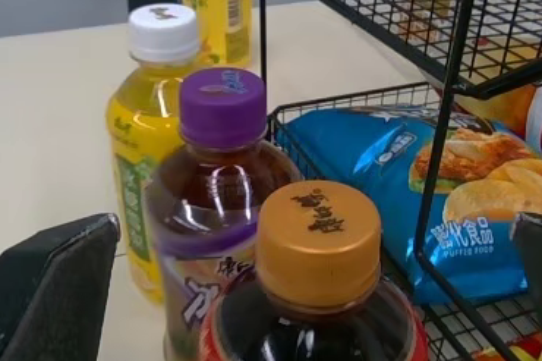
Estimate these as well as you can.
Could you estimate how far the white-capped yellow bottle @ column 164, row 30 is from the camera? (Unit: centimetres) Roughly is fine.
It's about 24 centimetres away.
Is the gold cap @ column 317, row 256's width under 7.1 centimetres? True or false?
true
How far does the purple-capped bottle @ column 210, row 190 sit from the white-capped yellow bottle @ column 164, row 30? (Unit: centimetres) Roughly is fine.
8 centimetres or so.
